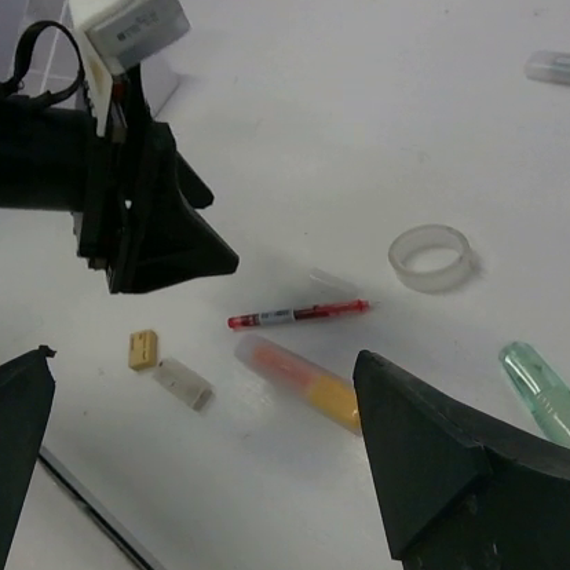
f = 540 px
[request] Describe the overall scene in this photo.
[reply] A robot gripper reaches over a white surface scattered with small items, many of them long and thin. Dark gripper fingers show at the lower edges, and another black robot arm comes in from the upper left.
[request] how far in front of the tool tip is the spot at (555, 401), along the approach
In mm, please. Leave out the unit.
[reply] 72
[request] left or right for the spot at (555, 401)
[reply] right
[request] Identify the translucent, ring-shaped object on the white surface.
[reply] It looks like a roll of clear tape.
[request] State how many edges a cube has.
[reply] A cube has twelve edges.
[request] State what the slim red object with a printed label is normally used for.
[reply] Writing
